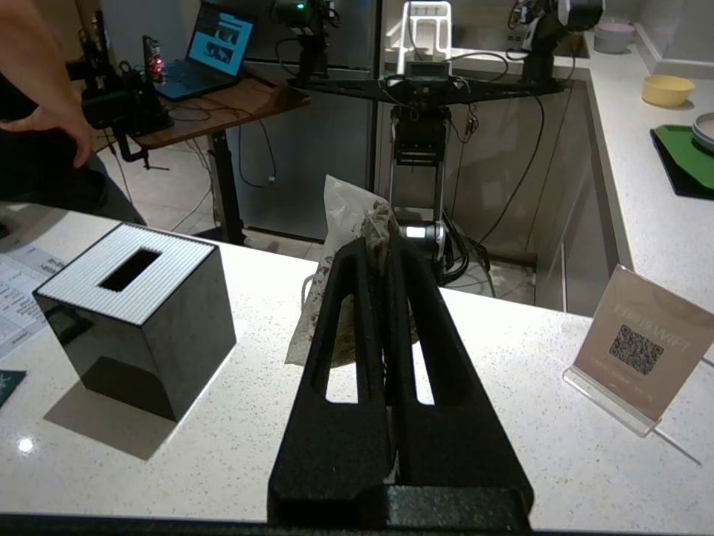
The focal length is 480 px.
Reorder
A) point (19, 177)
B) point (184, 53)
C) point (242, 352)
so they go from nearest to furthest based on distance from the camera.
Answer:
point (242, 352) → point (19, 177) → point (184, 53)

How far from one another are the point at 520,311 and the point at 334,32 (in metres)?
1.24

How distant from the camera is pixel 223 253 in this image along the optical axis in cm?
73.1

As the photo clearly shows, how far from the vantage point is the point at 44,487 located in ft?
1.49

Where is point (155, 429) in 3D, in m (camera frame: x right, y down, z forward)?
(-0.225, 0.180, 0.507)

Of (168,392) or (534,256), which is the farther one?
(534,256)

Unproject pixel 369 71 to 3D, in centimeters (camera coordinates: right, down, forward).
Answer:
(3.6, -65.4, 158.5)

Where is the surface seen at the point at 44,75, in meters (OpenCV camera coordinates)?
(-0.510, -0.313, 0.740)

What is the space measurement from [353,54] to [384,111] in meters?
0.21

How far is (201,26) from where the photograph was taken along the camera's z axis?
159.6cm

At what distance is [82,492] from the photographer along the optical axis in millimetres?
453

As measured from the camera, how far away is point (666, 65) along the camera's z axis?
4.497 feet

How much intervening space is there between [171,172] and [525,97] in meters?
1.84

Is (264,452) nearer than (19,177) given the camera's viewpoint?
Yes

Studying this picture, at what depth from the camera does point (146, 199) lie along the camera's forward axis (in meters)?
2.34

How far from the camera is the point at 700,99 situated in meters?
1.24

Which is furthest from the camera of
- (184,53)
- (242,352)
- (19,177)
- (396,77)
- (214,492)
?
(184,53)

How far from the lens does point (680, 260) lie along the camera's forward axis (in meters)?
0.73

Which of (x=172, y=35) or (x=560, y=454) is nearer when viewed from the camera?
(x=560, y=454)

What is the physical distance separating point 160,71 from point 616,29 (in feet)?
4.83

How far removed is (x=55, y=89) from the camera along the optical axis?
757mm

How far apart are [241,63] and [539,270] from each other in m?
1.25

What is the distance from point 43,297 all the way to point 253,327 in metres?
0.25
